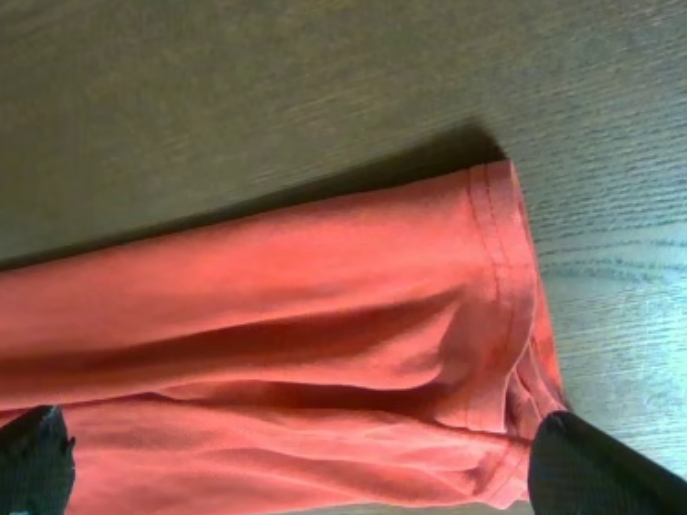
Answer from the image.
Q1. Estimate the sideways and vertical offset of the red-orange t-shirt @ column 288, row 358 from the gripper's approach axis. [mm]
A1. 6 mm to the left, 89 mm down.

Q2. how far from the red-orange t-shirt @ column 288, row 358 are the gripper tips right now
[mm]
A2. 164 mm.

